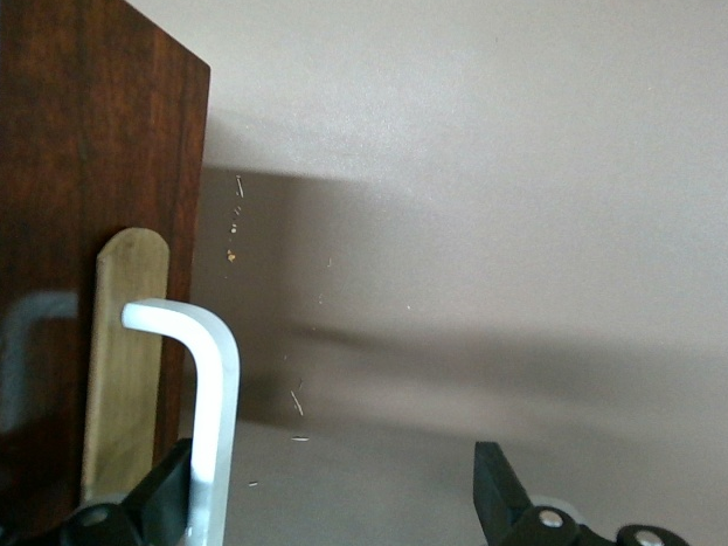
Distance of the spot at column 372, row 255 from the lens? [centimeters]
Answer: 27.9
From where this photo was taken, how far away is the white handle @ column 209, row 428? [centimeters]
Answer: 13.1
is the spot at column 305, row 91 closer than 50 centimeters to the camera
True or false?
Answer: True.
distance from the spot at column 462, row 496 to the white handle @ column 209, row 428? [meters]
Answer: 0.209
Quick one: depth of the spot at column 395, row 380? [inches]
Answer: 11.1
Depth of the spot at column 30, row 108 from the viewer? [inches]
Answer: 4.6
